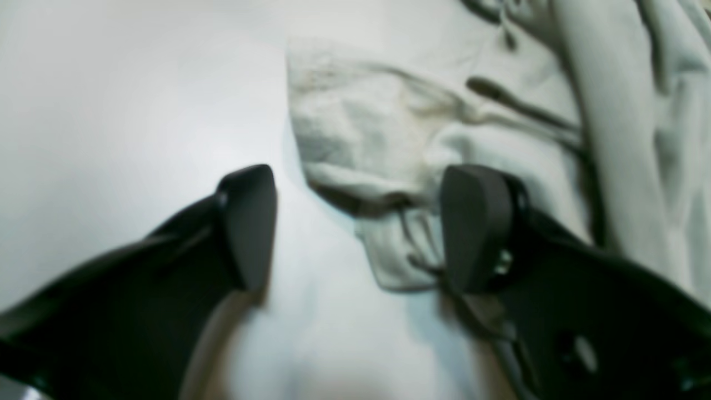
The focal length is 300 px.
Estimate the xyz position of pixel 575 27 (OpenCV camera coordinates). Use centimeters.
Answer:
(7.9, -6.5, 11.0)

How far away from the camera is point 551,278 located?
67 mm

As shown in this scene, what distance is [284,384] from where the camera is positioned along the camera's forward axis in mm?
101

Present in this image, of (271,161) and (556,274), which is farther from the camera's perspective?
(271,161)

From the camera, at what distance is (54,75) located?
11.8 cm

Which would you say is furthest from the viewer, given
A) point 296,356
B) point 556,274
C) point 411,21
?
point 411,21

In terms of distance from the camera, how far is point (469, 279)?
0.082 meters

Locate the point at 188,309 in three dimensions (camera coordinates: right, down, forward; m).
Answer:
(-0.039, 0.024, 0.068)

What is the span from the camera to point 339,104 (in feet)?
0.363

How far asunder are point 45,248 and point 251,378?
0.269 feet

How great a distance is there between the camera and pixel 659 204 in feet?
0.317

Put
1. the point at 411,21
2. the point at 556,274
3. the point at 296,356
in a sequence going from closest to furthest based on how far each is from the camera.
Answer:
1. the point at 556,274
2. the point at 296,356
3. the point at 411,21

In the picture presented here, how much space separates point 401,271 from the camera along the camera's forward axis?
0.376 feet

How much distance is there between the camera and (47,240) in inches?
3.96

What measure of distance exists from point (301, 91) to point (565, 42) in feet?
0.332

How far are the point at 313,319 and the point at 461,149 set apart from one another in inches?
3.16

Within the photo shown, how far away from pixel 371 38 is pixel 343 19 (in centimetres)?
1.8

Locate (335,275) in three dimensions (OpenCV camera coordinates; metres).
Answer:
(-0.010, 0.028, 0.115)

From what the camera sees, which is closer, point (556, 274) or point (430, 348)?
point (556, 274)

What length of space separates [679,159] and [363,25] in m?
0.148

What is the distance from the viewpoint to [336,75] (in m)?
0.113
